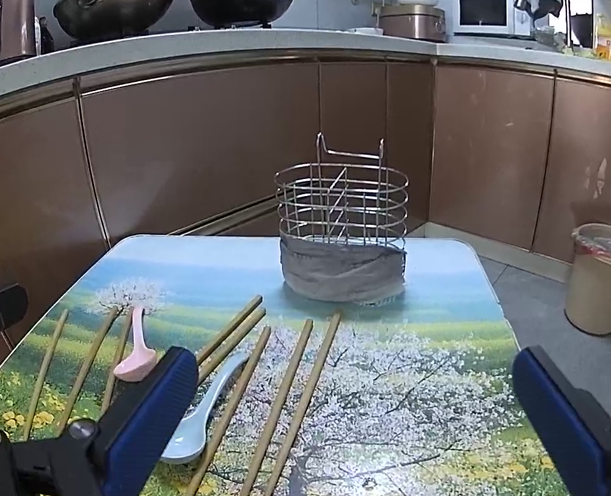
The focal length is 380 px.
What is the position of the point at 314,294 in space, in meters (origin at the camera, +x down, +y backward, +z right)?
(0.053, -0.423, 0.010)

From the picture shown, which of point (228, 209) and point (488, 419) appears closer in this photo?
point (488, 419)

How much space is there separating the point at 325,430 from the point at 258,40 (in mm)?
709

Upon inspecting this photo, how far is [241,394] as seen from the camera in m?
0.316

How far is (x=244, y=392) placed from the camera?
1.051ft

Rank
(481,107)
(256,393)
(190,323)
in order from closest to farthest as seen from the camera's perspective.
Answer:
(256,393), (190,323), (481,107)

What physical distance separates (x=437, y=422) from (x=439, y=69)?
126.0cm

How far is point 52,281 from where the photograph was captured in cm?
55.4

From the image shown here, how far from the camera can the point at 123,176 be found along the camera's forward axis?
604 mm

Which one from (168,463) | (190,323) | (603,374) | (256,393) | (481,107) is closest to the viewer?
(168,463)

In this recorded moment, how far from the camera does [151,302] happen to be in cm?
45.6

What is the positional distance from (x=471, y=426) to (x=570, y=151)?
1.083 m

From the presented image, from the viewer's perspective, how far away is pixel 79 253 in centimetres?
58.1

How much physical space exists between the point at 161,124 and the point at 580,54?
4.903ft

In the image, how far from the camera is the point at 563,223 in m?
1.047

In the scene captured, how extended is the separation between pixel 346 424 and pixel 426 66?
1.232 meters

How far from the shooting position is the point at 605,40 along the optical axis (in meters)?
0.980

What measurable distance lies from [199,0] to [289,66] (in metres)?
0.410

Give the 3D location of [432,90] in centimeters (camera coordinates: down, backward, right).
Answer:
(-57.5, -122.3, 45.1)

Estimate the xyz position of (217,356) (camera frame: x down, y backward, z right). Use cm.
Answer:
(10.7, -35.7, -9.0)

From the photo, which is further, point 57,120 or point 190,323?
point 57,120

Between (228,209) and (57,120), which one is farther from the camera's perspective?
(228,209)

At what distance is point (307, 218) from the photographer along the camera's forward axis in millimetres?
424
